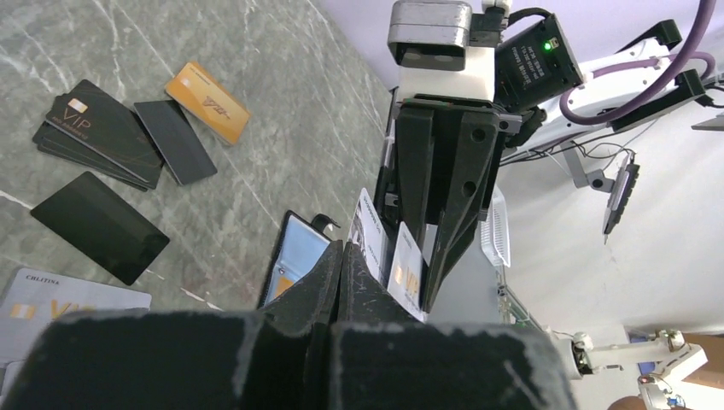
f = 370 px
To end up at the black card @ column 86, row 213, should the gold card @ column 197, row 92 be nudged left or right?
Left.
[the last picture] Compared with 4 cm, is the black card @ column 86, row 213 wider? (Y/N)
Y.
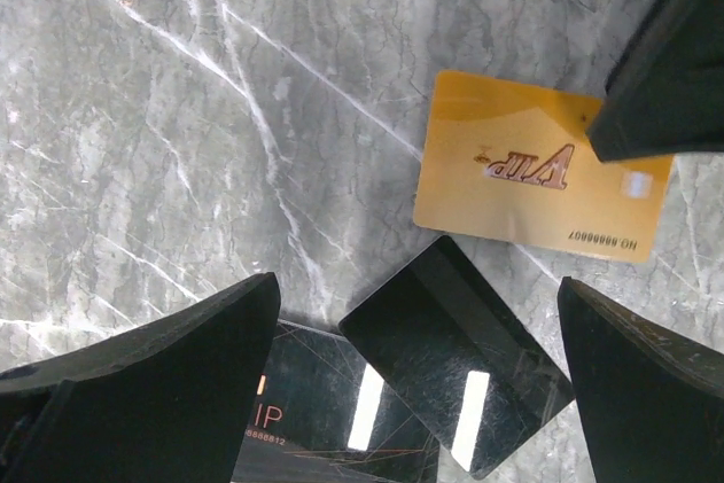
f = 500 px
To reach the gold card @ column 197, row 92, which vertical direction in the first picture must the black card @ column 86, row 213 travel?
Up.
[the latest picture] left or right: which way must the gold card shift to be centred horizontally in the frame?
Left.
